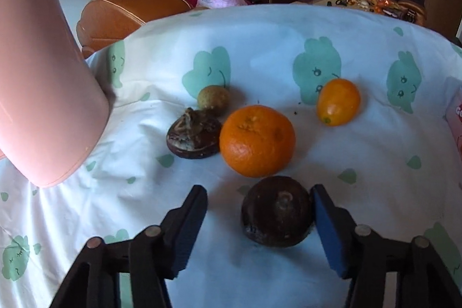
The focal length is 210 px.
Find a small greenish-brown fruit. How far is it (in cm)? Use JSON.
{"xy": [214, 98], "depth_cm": 16.1}
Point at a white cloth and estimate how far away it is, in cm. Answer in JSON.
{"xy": [333, 44], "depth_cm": 16.3}
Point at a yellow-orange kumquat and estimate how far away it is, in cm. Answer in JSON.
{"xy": [338, 101], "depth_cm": 14.6}
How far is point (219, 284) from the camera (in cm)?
9.2
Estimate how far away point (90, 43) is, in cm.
106.3
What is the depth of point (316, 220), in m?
0.10
